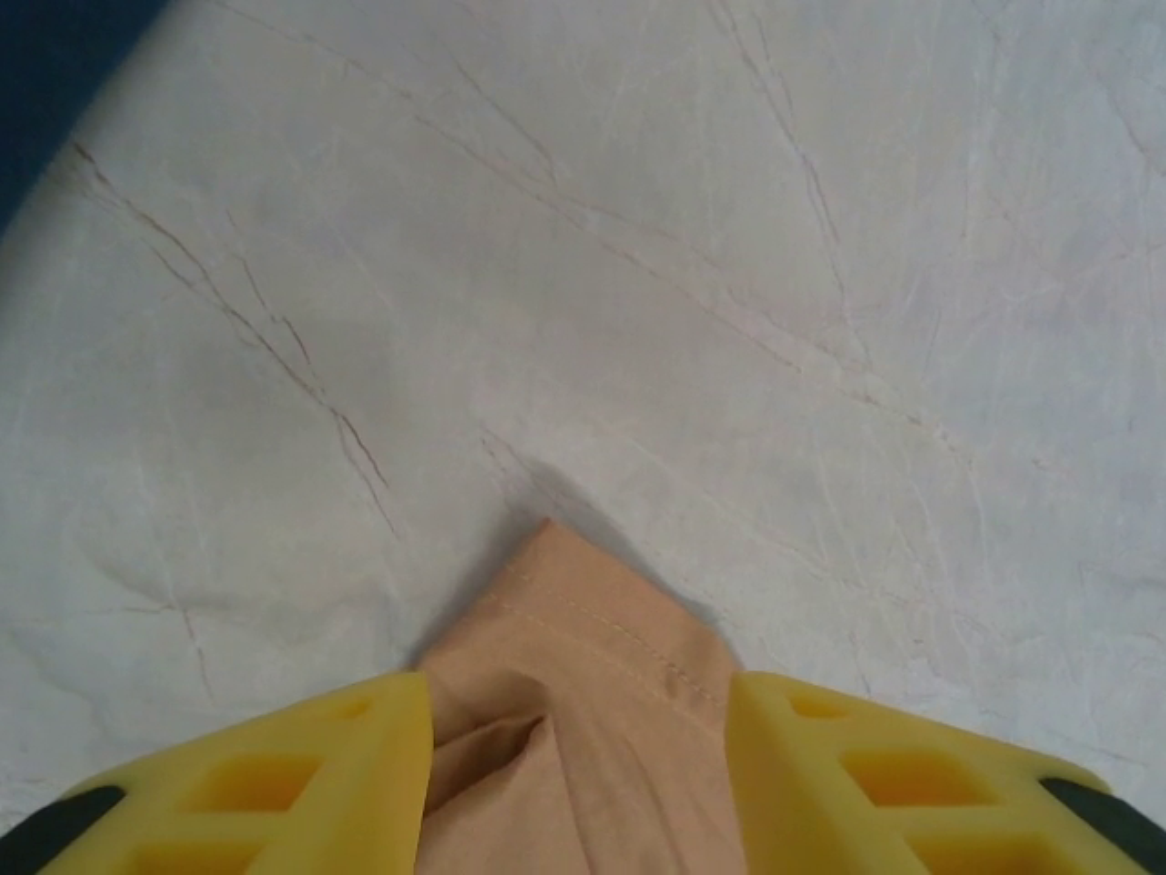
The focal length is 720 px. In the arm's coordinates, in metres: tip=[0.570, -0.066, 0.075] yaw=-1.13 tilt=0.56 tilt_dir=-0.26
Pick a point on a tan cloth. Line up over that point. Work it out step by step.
Tan cloth: pixel (576, 684)
Where the gripper would land: (486, 619)
Error right in the picture ≈ 0.018 m
Error up in the picture ≈ -0.015 m
Picture right, in the arm's axes = (cos(yaw), sin(yaw)) = (cos(-1.13), sin(-1.13)) = (0.427, -0.904)
Picture up, in the arm's axes = (-sin(yaw), cos(yaw)) = (0.904, 0.427)
Move = error right * picture right + error up * picture up = 0.018 * (0.427, -0.904) + (-0.015) * (0.904, 0.427) = (-0.006, -0.023) m
Target = tip + move = (0.570, -0.066) + (-0.006, -0.023) = (0.564, -0.089) m
Length of the move = sqrt((-0.006)^2 + (-0.023)^2) = 0.024 m
Lined up before the move (within 0.02 m)? 0.024 >= 0.02, so no
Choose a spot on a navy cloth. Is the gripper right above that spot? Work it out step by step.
Navy cloth: pixel (62, 46)
Where the gripper would land: (486, 619)
Error right in the picture ≈ -0.065 m
Error up in the picture ≈ 0.094 m
Picture right, in the arm's axes = (cos(yaw), sin(yaw)) = (cos(-1.13), sin(-1.13)) = (0.427, -0.904)
Picture up, in the arm's axes = (-sin(yaw), cos(yaw)) = (0.904, 0.427)
Move = error right * picture right + error up * picture up = -0.065 * (0.427, -0.904) + 0.094 * (0.904, 0.427) = (0.057, 0.099) m
Target = tip + move = (0.570, -0.066) + (0.057, 0.099) = (0.627, 0.033) m
Length of the move = sqrt(0.057^2 + 0.099^2) = 0.114 m
Lined up (within 0.02 m)? 0.114 >= 0.02, so no
